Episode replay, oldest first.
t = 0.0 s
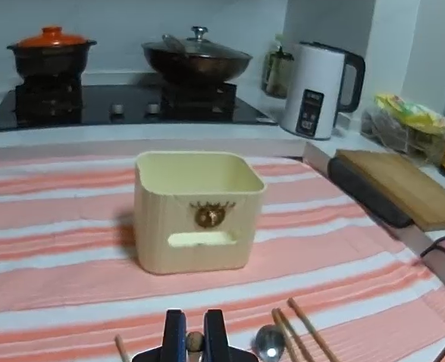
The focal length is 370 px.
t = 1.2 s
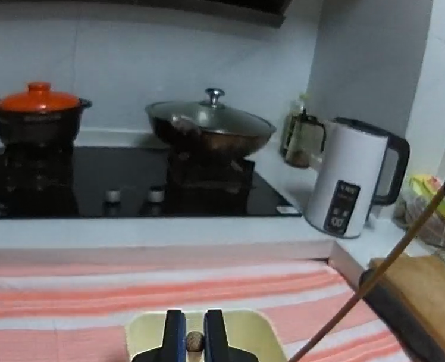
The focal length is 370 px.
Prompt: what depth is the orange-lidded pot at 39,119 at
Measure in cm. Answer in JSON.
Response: {"value_cm": 69.8}

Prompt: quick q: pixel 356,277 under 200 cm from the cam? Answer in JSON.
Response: {"value": true}

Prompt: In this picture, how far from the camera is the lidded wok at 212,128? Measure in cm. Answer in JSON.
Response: {"value_cm": 78.5}

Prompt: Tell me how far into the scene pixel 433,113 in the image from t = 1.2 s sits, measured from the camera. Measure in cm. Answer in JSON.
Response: {"value_cm": 86.1}

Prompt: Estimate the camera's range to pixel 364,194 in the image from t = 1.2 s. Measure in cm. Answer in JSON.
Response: {"value_cm": 74.8}

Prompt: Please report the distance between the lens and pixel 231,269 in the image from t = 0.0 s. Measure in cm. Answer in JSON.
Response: {"value_cm": 51.3}

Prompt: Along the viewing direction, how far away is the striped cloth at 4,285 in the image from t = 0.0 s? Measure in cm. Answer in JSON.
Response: {"value_cm": 39.9}

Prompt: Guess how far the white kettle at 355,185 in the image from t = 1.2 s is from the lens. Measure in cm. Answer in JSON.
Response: {"value_cm": 73.6}

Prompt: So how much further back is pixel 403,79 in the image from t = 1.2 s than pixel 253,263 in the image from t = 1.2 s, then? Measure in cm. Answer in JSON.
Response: {"value_cm": 15.5}

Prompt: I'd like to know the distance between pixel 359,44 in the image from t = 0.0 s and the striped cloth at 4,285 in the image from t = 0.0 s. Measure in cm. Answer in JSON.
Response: {"value_cm": 108.6}

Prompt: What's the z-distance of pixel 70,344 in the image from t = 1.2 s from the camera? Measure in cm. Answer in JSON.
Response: {"value_cm": 43.8}

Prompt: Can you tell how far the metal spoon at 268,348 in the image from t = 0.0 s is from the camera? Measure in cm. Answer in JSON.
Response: {"value_cm": 37.5}

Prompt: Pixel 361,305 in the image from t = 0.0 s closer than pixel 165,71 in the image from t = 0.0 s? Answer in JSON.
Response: {"value": true}

